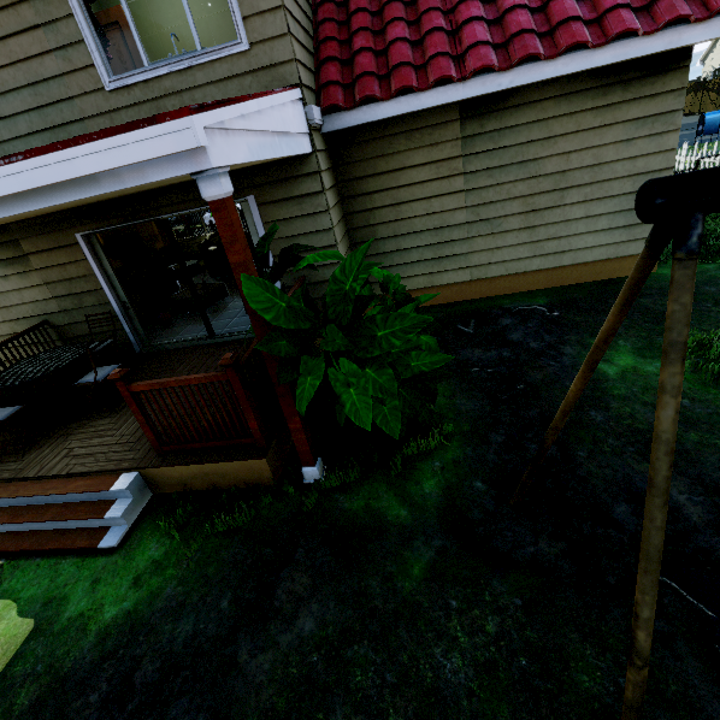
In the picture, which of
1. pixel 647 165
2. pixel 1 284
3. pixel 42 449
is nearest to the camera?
pixel 42 449

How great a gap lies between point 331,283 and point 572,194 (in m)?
5.40

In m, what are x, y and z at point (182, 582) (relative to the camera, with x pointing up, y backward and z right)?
(-1.81, -3.18, -1.45)

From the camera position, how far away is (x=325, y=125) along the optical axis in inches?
212

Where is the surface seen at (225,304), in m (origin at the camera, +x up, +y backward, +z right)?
(1.25, -8.48, -2.98)

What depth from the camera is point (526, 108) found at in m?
5.48

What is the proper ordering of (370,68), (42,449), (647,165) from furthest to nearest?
1. (647,165)
2. (370,68)
3. (42,449)

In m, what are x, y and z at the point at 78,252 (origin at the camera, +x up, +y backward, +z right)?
(1.72, -6.04, -4.46)

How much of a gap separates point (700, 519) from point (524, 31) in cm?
573

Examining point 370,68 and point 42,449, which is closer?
point 42,449

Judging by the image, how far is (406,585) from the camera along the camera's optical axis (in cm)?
280

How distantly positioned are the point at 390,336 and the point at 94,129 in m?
5.53

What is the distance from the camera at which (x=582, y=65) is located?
4.81 m

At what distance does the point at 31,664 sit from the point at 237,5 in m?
6.53

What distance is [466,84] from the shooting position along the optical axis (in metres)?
5.01

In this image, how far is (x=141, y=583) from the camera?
10.6ft

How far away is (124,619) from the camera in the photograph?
9.84ft

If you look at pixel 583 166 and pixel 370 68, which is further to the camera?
pixel 583 166

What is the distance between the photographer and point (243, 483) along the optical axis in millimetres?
3955

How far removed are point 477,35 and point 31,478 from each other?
25.0ft

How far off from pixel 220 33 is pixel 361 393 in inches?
314

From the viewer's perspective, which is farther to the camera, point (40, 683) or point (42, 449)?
point (42, 449)

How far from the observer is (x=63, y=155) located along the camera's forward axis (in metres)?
2.31
